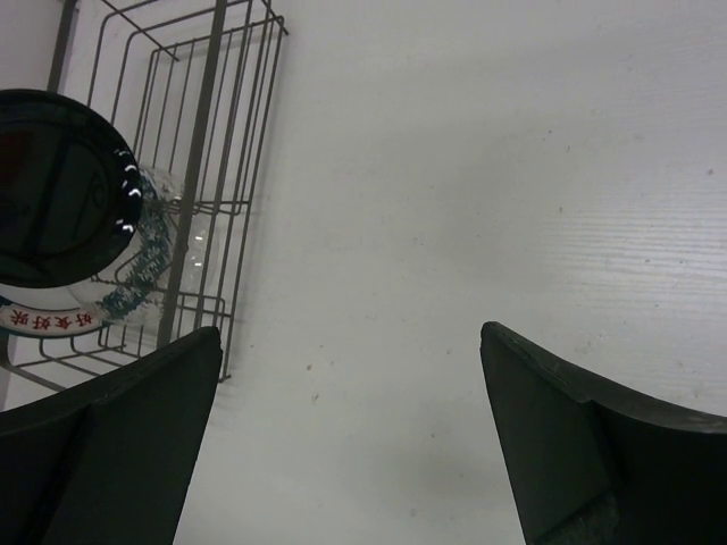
distance camera pixel 692,160
Round it. Tell me briefly.
28 cm, roughly.
what is distance of pixel 98,190 to the camera
Round it. Tell me briefly.
About 36 cm.
Looking at this photo, what's the depth of pixel 275,513? Round it. Tell me briefly.
Depth: 39 cm.
Depth to pixel 705,353, please. Round it. Tell me briefly.
Approximately 26 cm.
Along the viewing direction, how far away is pixel 224,379? Round it. Tell me briefly.
44 cm from the camera.
